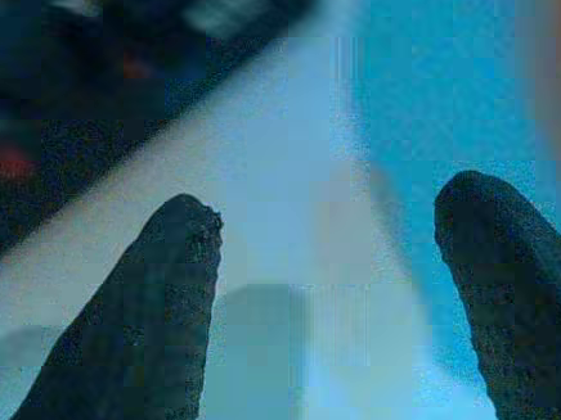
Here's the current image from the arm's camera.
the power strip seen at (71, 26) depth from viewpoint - 17.3 centimetres
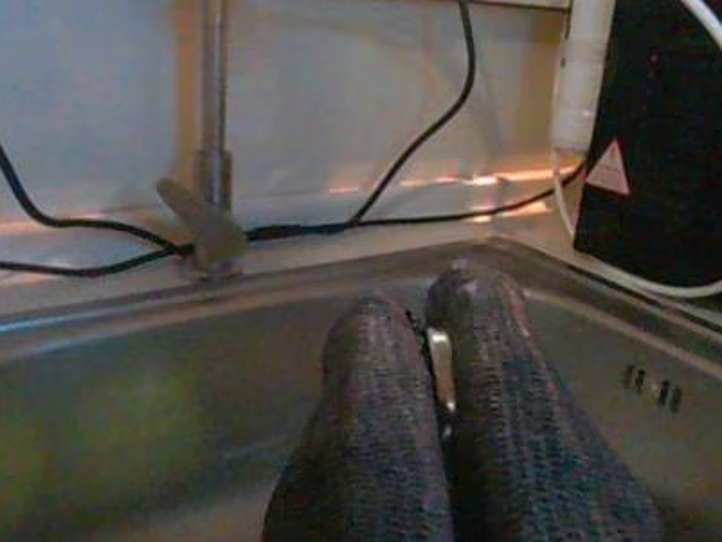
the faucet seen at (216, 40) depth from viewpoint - 45.5 centimetres
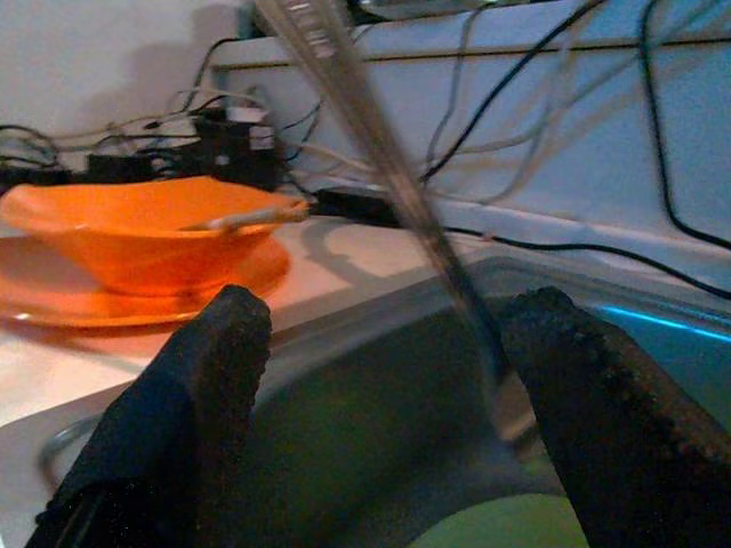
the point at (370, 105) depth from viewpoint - 9.6 centimetres
